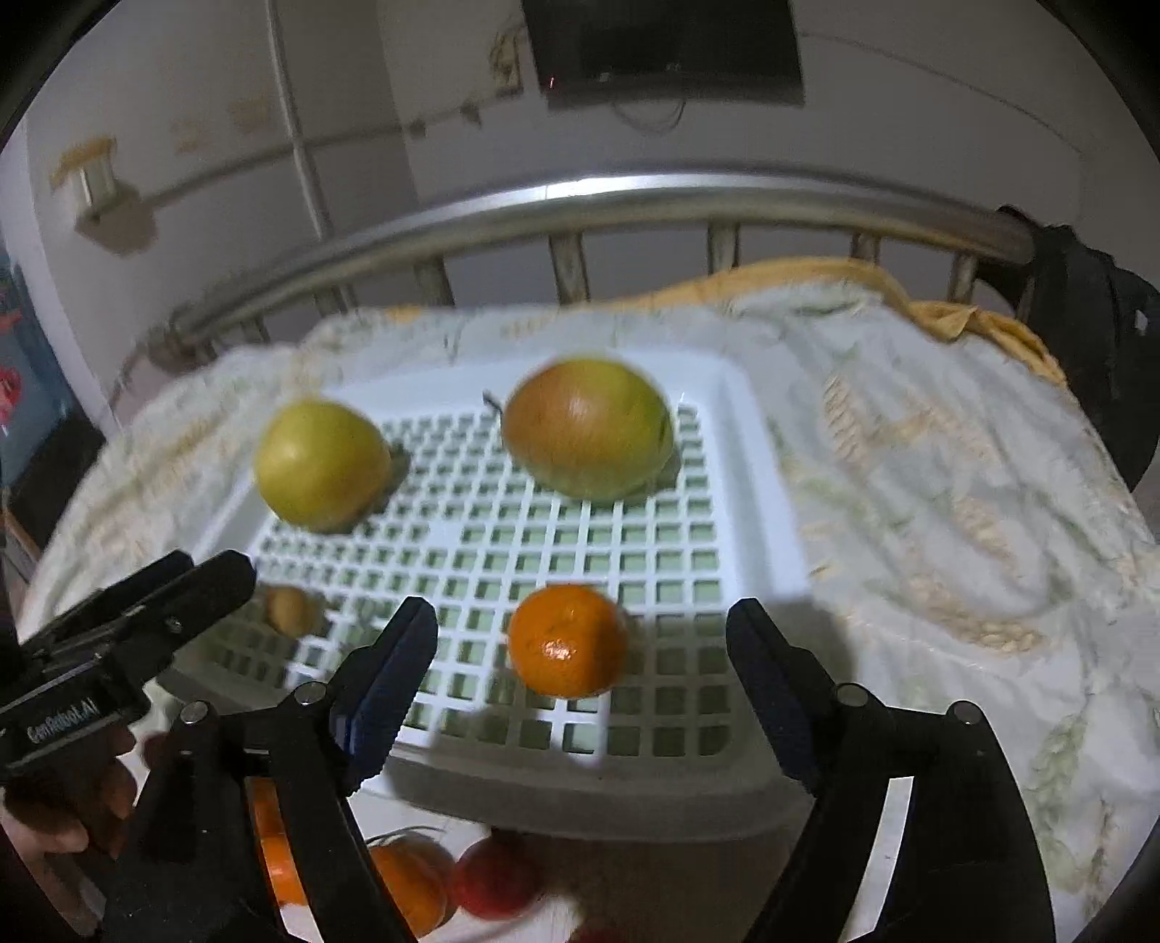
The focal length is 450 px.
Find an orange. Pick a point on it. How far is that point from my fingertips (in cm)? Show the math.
Where the fingertips would meet: pixel (580, 608), depth ≈ 12.9 cm
Orange: pixel (565, 633), depth ≈ 13.6 cm
Forward = object depth - fingertip depth = 13.6 - 12.9 = 0.7 cm
Right of the fingertips ≈ -0.4 cm
Down from the fingertips ≈ 1.1 cm
Straight-line distance = √(forward² + right² + down²) = √(0.7² + (-0.4)² + 1.1²) = 1.4 cm
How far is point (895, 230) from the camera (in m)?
0.280
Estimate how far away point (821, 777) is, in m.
0.056
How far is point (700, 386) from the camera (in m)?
0.263
